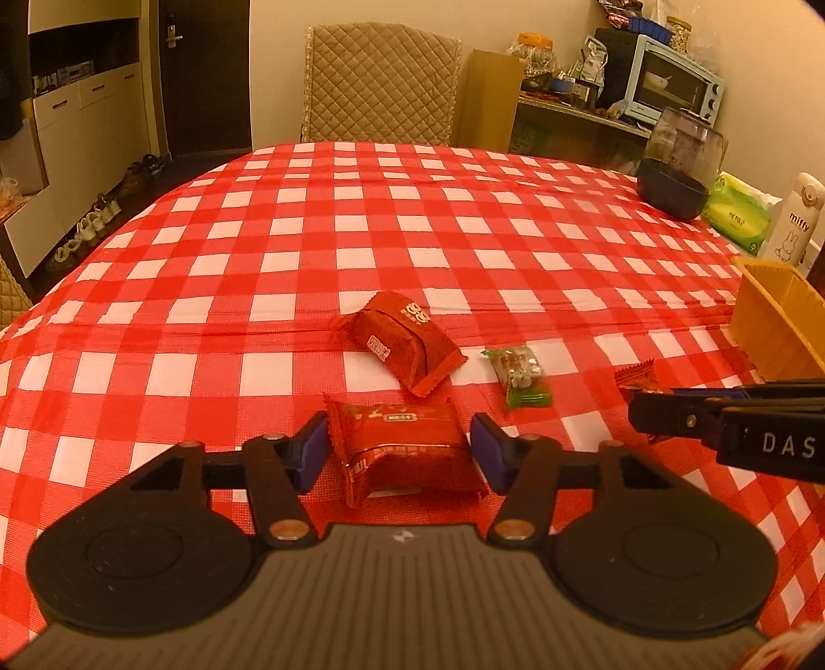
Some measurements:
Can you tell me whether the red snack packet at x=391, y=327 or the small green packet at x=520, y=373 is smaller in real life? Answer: the small green packet
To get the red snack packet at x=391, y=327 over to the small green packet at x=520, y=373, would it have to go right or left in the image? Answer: right
